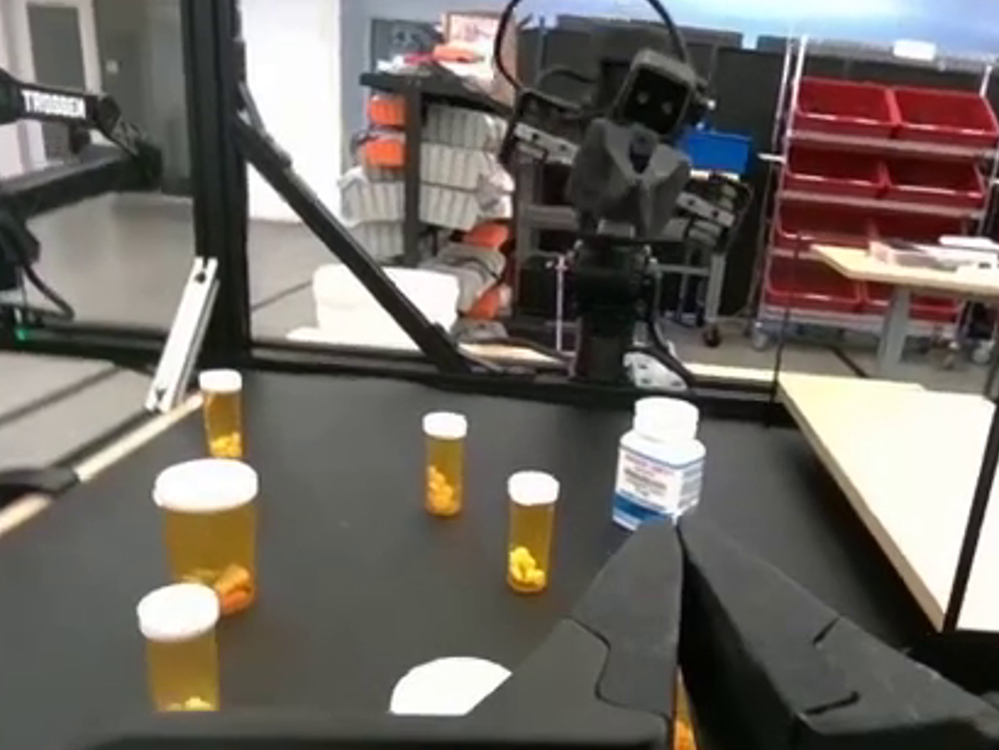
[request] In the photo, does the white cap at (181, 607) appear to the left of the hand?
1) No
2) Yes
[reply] 2) Yes
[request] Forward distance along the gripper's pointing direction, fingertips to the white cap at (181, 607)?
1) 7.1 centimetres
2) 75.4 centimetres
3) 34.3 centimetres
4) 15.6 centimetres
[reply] 4) 15.6 centimetres
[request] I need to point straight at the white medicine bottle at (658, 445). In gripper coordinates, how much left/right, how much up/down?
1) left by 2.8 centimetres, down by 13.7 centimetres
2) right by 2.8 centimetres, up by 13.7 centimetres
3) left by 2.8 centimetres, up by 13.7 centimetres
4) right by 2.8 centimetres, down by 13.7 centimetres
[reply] 4) right by 2.8 centimetres, down by 13.7 centimetres
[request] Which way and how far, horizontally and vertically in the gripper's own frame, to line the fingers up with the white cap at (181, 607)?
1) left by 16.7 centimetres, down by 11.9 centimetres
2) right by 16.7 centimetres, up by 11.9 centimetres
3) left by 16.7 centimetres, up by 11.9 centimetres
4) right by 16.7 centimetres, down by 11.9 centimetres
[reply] 1) left by 16.7 centimetres, down by 11.9 centimetres
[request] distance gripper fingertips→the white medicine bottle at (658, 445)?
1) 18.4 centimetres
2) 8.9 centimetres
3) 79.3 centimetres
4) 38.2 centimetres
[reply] 4) 38.2 centimetres
